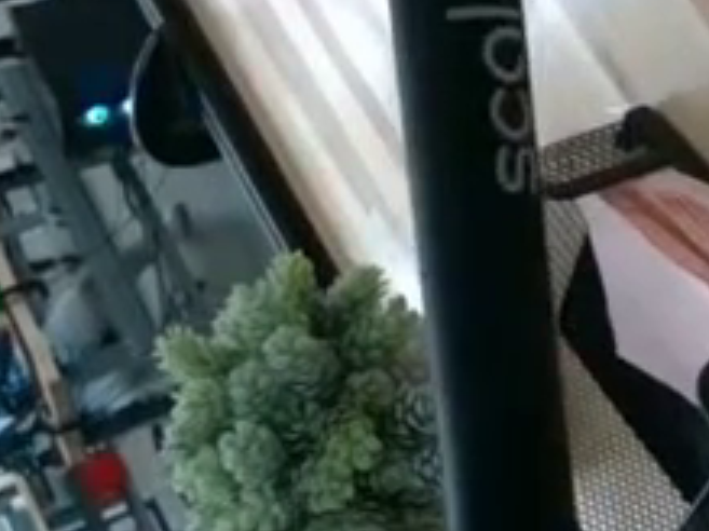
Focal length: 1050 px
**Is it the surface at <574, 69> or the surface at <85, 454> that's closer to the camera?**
The surface at <574, 69>.

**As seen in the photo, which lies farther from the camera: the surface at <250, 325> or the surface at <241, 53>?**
The surface at <241, 53>.

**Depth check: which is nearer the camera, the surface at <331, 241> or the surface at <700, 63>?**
The surface at <700, 63>.

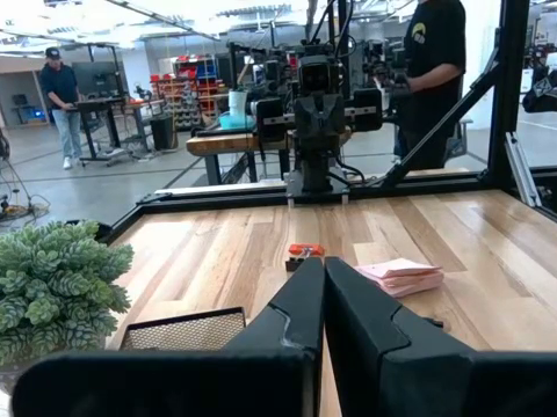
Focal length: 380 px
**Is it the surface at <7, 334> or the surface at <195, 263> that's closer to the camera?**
The surface at <7, 334>.

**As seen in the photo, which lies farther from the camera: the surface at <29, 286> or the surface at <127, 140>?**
The surface at <127, 140>.

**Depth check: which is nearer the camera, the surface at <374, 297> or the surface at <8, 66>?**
The surface at <374, 297>.

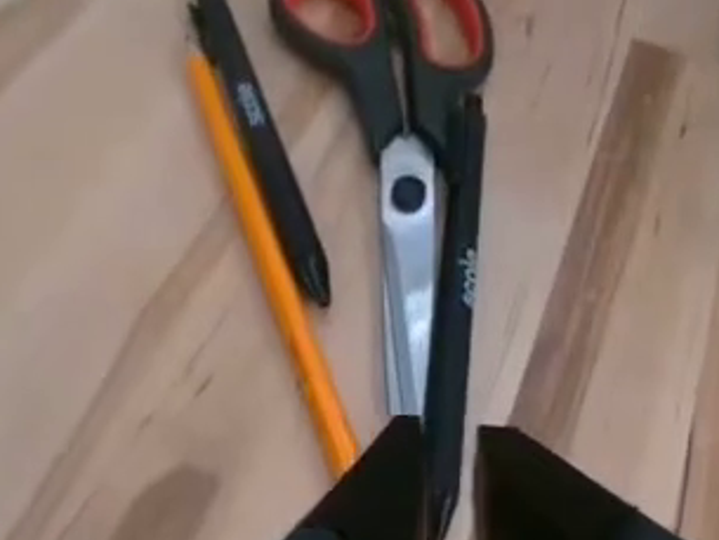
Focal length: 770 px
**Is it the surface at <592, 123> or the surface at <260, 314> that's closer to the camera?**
The surface at <260, 314>.

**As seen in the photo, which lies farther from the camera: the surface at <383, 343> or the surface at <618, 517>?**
The surface at <383, 343>.

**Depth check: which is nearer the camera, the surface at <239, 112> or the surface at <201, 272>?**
The surface at <201, 272>.

